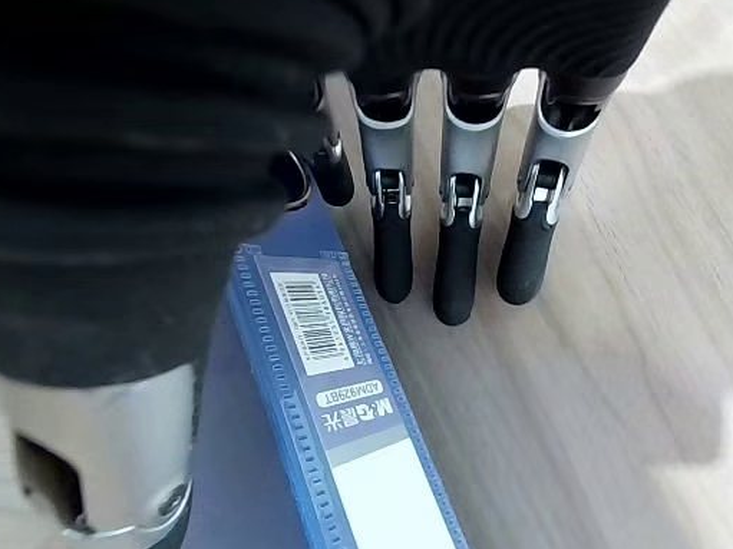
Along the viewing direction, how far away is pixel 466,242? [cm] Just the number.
15.3
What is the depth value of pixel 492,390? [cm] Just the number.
16.1
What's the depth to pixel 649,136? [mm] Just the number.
151
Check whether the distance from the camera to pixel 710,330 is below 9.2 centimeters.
no
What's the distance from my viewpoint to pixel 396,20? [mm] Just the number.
65
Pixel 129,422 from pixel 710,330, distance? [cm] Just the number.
16.0
